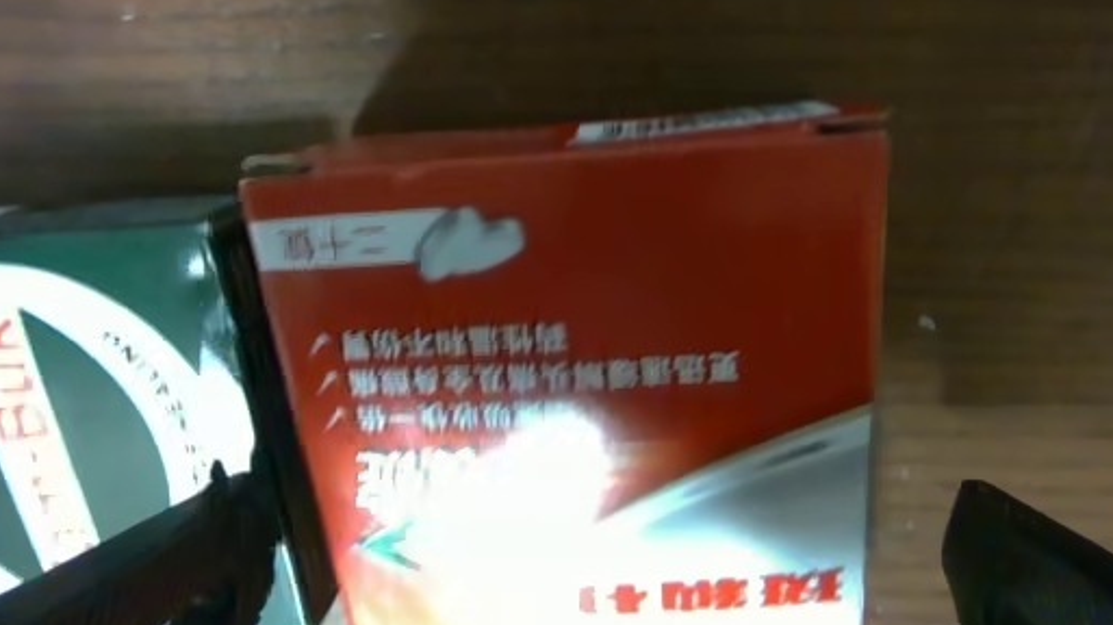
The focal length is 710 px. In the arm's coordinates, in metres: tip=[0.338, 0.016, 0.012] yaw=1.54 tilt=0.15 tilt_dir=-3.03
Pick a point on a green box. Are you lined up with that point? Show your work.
Green box: pixel (50, 411)
Spot straight below the gripper: (606, 535)
Gap right in the picture ≈ -0.075 m
Gap up in the picture ≈ 0.016 m
Picture right, in the arm's axes = (cos(yaw), sin(yaw)) = (cos(1.54), sin(1.54)) = (0.031, 1.000)
Picture up, in the arm's axes = (-sin(yaw), cos(yaw)) = (-1.000, 0.031)
Move = gap right · picture right + gap up · picture up = -0.075 · (0.031, 1.000) + 0.016 · (-1.000, 0.031) = (-0.018, -0.075) m
New position = tip + move = (0.338, 0.016) + (-0.018, -0.075) = (0.320, -0.059) m
Distance to move = √((-0.018)² + (-0.075)²) = 0.077 m
Lined up (within 0.02 m)? 0.077 ≥ 0.02, so no
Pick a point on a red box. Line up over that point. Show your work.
Red box: pixel (595, 389)
Spot straight below the gripper: (606, 535)
Gap right in the picture ≈ -0.002 m
Gap up in the picture ≈ 0.024 m
Picture right, in the arm's axes = (cos(yaw), sin(yaw)) = (cos(1.54), sin(1.54)) = (0.031, 1.000)
Picture up, in the arm's axes = (-sin(yaw), cos(yaw)) = (-1.000, 0.031)
Move = gap right · picture right + gap up · picture up = -0.002 · (0.031, 1.000) + 0.024 · (-1.000, 0.031) = (-0.024, -0.001) m
New position = tip + move = (0.338, 0.016) + (-0.024, -0.001) = (0.314, 0.015) m
Distance to move = √((-0.024)² + (-0.001)²) = 0.024 m
Lined up to begin with (within 0.02 m)? 0.024 ≥ 0.02, so no
